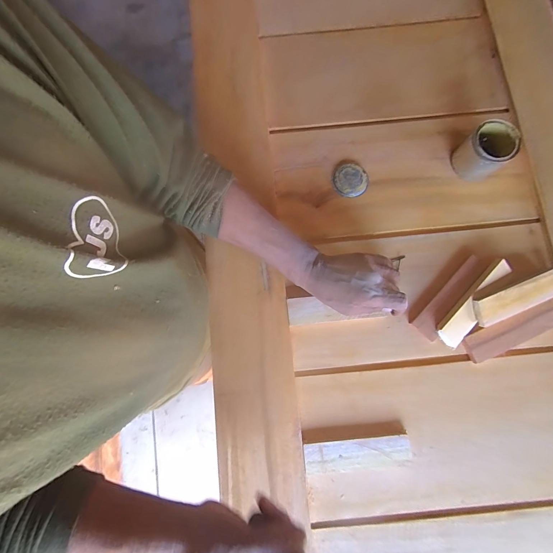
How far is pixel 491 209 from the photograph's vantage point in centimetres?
48.8

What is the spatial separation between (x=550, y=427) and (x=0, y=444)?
2.051 feet

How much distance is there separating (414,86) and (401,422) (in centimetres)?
58.1

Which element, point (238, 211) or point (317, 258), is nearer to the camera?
point (238, 211)

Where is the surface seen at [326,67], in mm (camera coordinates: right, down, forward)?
(93, -384, 522)

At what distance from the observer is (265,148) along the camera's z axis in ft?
1.666

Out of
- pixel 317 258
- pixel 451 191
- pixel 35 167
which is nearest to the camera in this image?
pixel 35 167

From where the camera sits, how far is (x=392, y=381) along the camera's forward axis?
0.438m

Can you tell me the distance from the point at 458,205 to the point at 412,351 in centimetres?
26.3

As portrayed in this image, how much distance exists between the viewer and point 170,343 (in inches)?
12.26

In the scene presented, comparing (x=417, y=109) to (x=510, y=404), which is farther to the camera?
(x=417, y=109)

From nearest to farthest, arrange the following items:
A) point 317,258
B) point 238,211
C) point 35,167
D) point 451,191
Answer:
1. point 35,167
2. point 238,211
3. point 317,258
4. point 451,191

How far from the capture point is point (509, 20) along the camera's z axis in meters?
0.537

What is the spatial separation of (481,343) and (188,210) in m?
0.468

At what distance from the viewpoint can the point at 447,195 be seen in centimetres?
49.2

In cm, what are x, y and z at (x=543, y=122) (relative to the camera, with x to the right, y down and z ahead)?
(48.2, -27.8, 51.3)

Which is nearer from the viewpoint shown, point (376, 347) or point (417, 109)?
point (376, 347)

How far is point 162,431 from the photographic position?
1273 mm

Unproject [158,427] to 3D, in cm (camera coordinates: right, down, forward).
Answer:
(-52.9, 67.7, 127.6)

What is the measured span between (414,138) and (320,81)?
0.200 m

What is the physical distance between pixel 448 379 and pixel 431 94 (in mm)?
501

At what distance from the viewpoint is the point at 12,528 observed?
10.97 inches

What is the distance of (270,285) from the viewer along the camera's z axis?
0.459 meters
